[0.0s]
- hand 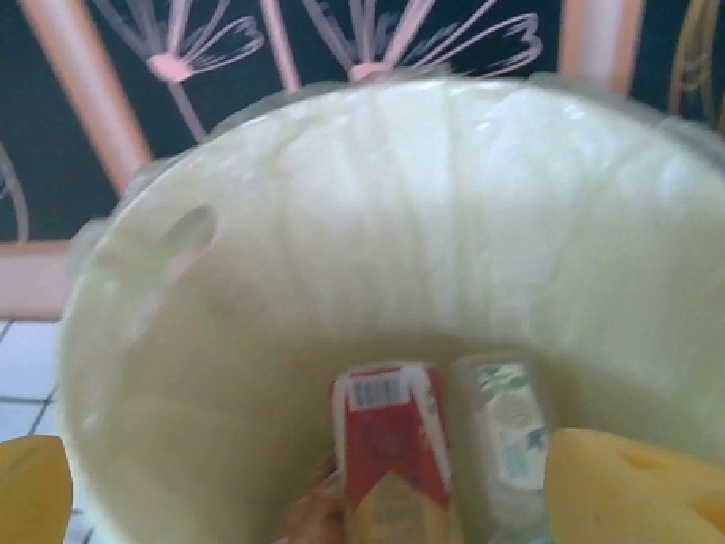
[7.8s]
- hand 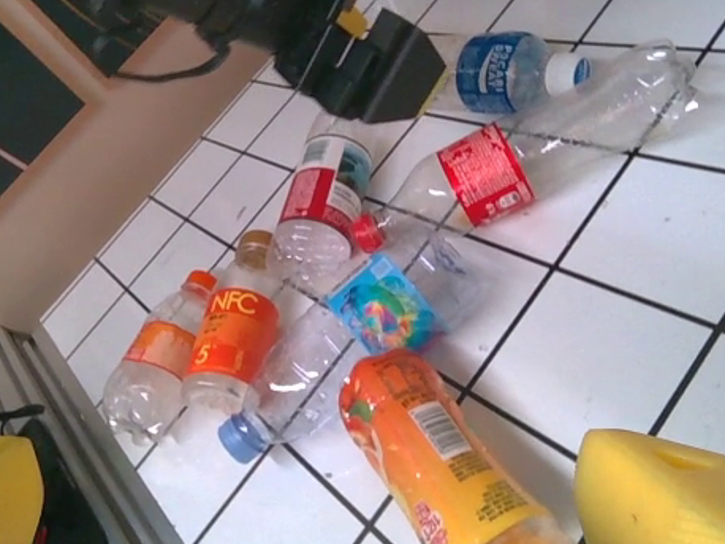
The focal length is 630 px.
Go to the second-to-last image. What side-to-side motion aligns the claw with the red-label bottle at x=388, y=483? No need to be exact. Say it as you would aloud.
Right: two inches.
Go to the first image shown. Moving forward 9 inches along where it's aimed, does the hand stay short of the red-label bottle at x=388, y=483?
No.
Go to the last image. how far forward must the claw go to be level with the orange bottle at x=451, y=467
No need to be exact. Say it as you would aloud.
Six inches.
